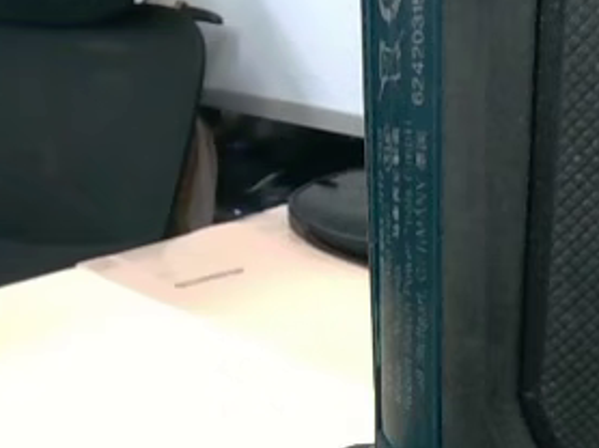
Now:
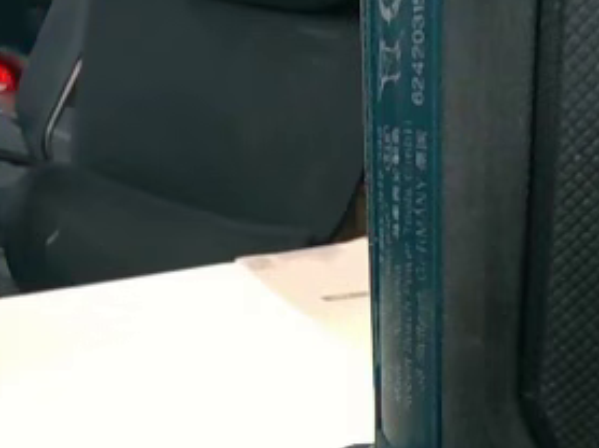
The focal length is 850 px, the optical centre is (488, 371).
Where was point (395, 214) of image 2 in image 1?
on the gripper
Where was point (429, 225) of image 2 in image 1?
on the gripper
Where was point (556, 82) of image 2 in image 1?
on the gripper
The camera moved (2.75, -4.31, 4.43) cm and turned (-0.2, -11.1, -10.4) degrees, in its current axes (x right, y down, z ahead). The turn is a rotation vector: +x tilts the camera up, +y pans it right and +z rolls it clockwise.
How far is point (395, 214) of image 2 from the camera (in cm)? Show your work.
In image 1: it moves with the camera, so can't triangulate
Depth ≈ 6.5 cm
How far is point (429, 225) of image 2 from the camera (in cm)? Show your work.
In image 1: it moves with the camera, so can't triangulate
Depth ≈ 6.3 cm
